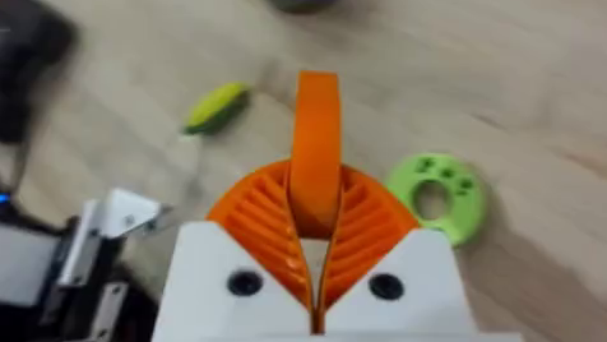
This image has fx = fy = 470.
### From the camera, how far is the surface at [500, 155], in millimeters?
433

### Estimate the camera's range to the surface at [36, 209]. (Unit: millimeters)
707

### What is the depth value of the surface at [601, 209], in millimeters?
388

